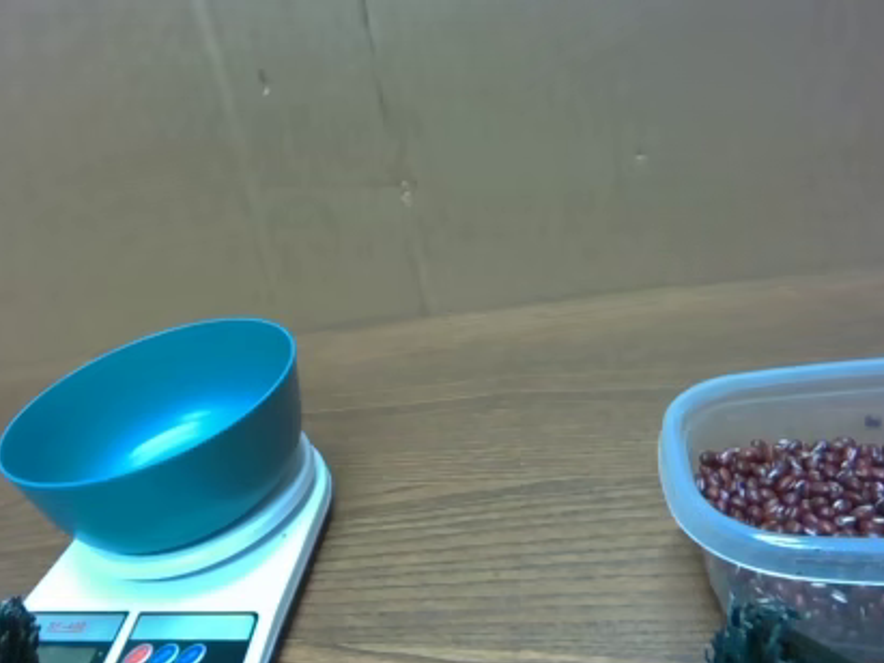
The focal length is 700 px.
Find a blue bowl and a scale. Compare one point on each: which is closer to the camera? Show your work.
Blue bowl: pixel (151, 405), depth ~ 46.2 cm
Scale: pixel (160, 623), depth ~ 34.3 cm
Compare the depths: 34.3 < 46.2
Closer: scale
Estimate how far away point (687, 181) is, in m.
0.543
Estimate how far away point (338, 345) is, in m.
0.637
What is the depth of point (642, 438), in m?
0.416
